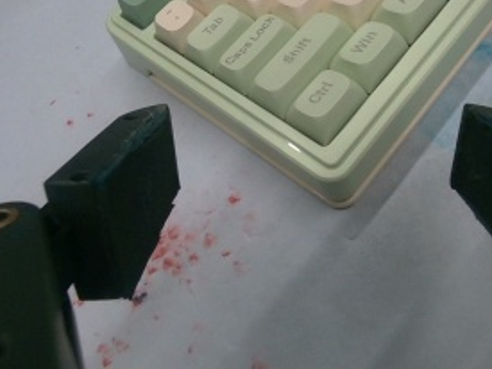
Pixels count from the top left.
Q1. the Ctrl key at pixel (324, 101) how wide
Give it in millimeters.
A1. 22 millimetres

Q2. How far off is the Ctrl key at pixel (324, 101) from whoever took this picture? Give it in millimeters.
A2. 122 millimetres

